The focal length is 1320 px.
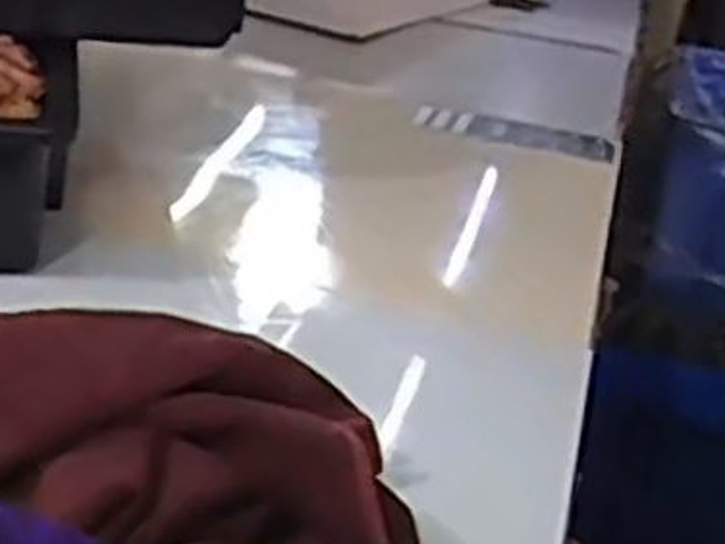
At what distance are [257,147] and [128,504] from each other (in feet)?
2.606

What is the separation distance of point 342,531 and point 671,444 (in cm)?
111.3

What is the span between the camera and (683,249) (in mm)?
1520

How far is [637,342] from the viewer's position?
1.518m

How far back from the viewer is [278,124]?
122.4 cm

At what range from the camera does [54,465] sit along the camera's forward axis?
495mm

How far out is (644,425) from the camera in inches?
60.88

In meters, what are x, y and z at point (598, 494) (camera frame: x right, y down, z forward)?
(0.273, 0.258, 1.570)

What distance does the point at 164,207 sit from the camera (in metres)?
1.317

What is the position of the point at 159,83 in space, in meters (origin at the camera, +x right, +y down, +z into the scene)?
(-0.195, -0.180, 1.253)

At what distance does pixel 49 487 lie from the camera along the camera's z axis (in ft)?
1.598

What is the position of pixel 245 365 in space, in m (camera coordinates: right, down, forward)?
(-0.049, 0.039, 0.555)

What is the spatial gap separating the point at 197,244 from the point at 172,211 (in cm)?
4.3

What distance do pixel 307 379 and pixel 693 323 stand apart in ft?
3.360

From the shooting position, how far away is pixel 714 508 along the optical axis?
5.142ft

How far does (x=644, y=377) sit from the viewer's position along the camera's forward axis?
153.0cm

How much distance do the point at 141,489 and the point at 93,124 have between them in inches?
33.50
